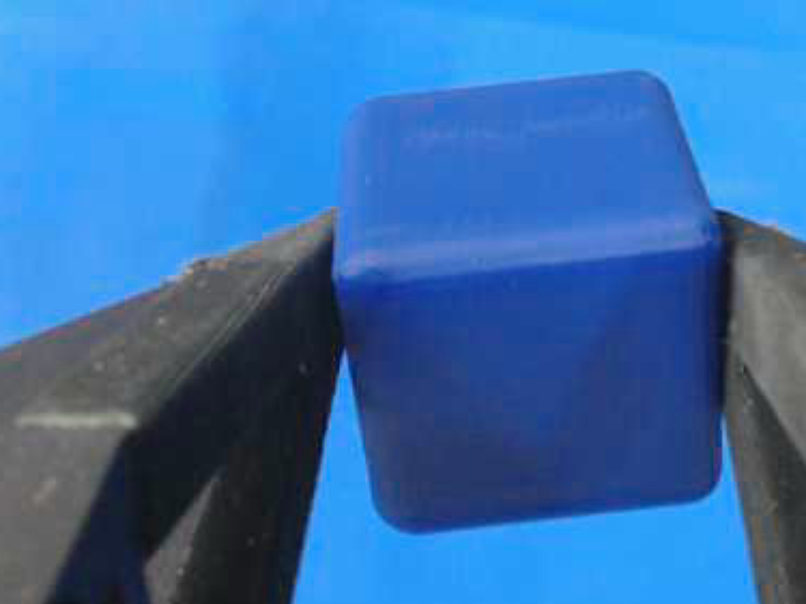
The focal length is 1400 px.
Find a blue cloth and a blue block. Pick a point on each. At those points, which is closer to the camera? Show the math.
Blue cloth: at (106, 44), depth ~ 51.5 cm
Blue block: at (527, 304), depth ~ 13.2 cm
Compare the depths: 13.2 < 51.5
Closer: blue block
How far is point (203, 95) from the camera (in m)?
0.506
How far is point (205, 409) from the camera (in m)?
0.099
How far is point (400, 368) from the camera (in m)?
0.135
